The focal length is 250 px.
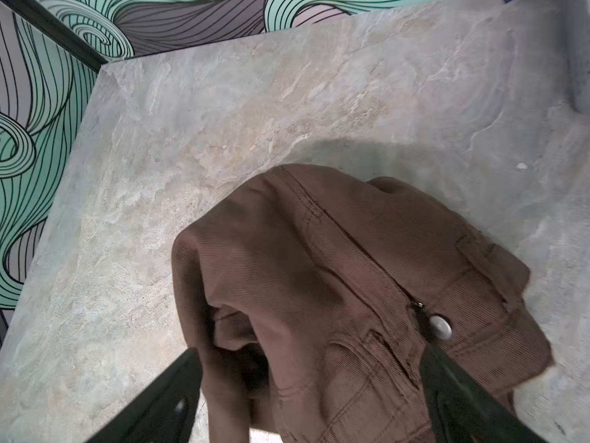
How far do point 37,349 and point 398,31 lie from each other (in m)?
0.755

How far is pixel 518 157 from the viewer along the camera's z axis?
268 mm

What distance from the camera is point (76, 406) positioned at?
398 mm

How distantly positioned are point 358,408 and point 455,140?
29.5 centimetres

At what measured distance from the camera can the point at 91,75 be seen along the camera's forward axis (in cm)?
63.9

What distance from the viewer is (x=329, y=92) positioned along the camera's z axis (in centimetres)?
37.6

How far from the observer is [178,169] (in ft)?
1.462

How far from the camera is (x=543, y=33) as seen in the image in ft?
0.945

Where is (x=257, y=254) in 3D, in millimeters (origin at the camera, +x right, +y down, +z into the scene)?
(-29, 25, 204)

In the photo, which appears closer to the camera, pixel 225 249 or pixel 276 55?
pixel 225 249

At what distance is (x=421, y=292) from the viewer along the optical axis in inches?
7.49

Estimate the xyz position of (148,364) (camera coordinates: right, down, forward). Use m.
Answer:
(-0.206, 0.189, 0.372)

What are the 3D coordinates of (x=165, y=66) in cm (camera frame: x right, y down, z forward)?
(-26.3, -29.7, 52.7)

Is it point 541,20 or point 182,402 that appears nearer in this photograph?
point 182,402

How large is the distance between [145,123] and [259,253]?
44.6cm

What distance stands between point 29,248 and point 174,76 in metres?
0.452

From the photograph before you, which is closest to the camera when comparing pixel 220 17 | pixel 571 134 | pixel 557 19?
pixel 571 134

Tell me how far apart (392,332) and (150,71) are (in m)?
0.634

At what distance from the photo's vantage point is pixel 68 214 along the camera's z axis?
1.696 feet

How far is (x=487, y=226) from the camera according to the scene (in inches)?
10.37

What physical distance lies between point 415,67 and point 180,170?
0.396m

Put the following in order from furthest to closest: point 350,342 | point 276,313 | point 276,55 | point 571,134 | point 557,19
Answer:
point 276,55 → point 557,19 → point 571,134 → point 350,342 → point 276,313

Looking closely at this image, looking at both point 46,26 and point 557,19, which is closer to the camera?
point 557,19
